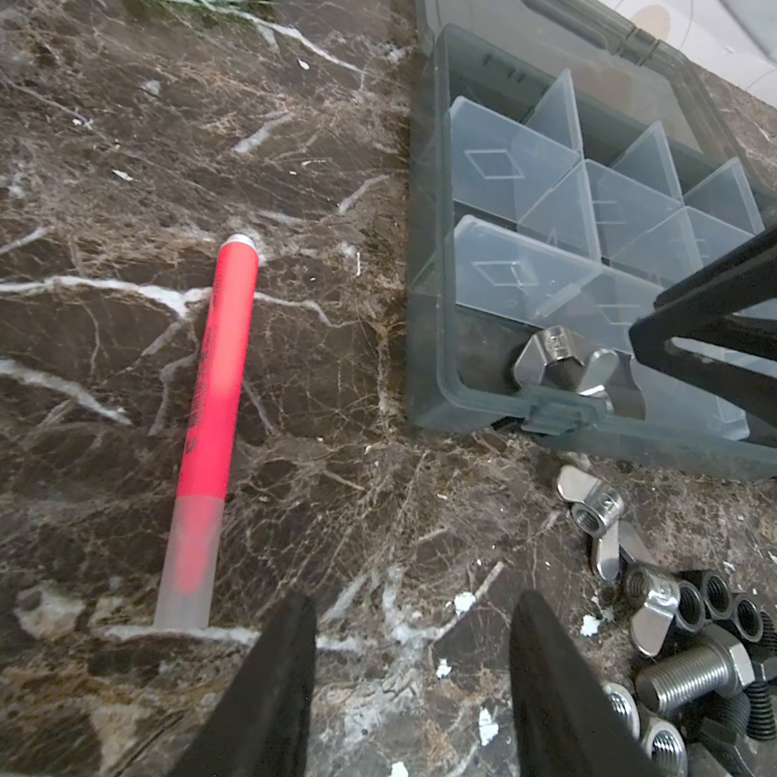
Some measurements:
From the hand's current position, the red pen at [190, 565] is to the left.
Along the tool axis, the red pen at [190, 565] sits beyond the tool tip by five centimetres.
